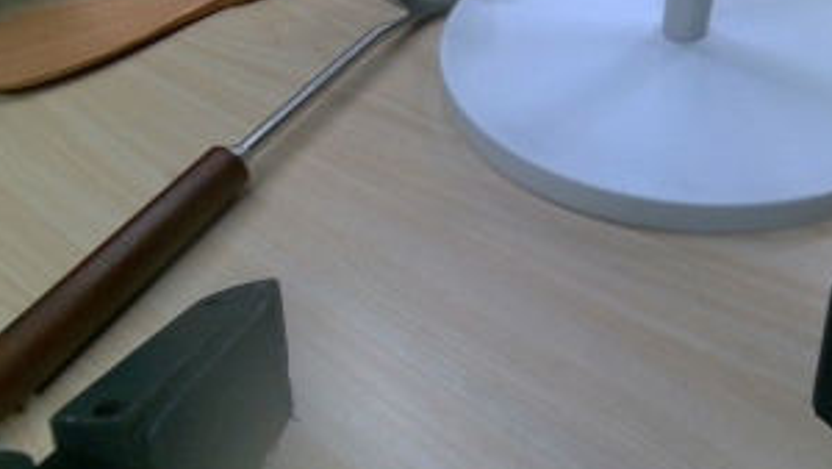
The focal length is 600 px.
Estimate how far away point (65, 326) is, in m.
0.179
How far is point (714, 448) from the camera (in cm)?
15.1
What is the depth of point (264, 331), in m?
0.087
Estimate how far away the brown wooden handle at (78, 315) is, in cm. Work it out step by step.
Real span: about 1.9 cm
Edge pixels: (54, 287), (95, 335)
Span in pixels = sqrt((95 - 54)^2 + (335 - 287)^2) = 63 px
Depth = focal length * real span / span in pixels = 600 * 1.9 / 63 = 18.1 cm
